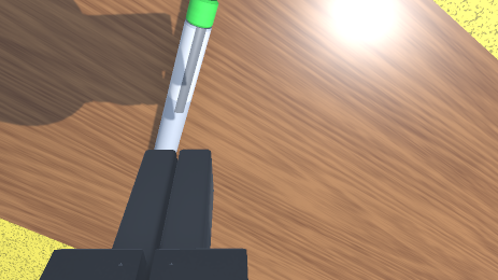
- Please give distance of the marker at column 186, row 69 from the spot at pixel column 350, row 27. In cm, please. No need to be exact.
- roughly 8 cm
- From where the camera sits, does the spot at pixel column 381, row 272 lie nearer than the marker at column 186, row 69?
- no
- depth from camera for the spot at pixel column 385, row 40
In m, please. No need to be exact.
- roughly 0.16 m
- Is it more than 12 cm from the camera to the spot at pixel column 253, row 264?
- yes
